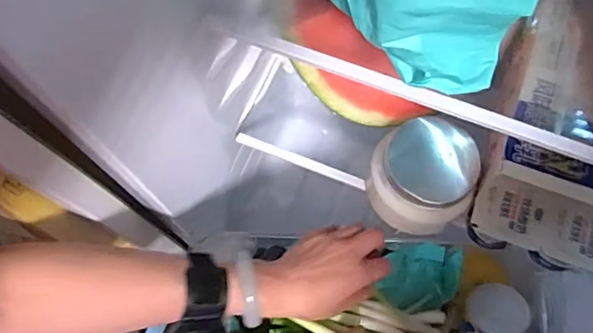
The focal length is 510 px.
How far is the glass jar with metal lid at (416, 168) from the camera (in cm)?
47.6
